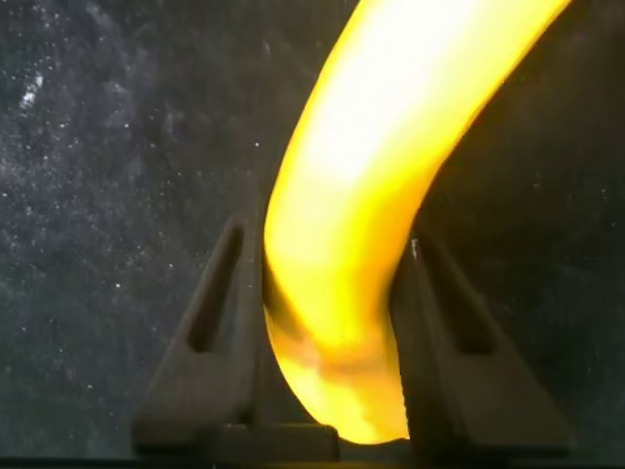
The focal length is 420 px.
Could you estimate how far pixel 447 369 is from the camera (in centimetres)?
7.8

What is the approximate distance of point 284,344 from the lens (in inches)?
4.60

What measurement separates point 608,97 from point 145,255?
13.7 cm

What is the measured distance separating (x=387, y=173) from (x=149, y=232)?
78mm

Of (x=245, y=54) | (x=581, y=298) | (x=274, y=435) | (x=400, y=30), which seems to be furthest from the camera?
(x=581, y=298)

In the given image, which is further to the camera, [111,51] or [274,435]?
[111,51]

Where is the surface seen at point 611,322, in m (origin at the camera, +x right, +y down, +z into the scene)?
(0.094, 0.028, 0.136)

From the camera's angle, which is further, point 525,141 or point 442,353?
point 525,141

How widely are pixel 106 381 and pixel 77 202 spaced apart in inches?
2.82

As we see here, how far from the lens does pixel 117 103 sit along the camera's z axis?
11.4 cm

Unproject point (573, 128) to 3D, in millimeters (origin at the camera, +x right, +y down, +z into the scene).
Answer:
(68, -28, 114)

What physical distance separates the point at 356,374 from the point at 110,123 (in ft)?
0.322

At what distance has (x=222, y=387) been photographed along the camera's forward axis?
7.2cm

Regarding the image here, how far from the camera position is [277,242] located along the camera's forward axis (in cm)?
10.5

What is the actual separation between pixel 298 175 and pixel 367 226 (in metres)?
0.020

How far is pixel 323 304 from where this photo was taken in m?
0.106

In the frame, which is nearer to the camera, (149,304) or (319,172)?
(319,172)

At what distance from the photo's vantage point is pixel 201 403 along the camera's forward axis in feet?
0.228

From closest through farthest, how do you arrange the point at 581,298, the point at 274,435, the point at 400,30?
the point at 274,435, the point at 400,30, the point at 581,298

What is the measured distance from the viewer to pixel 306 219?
3.92 inches

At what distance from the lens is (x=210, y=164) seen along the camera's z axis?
4.75 inches

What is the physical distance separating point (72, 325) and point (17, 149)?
0.063 metres

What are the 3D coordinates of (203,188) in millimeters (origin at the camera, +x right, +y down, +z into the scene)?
(-32, -14, 124)
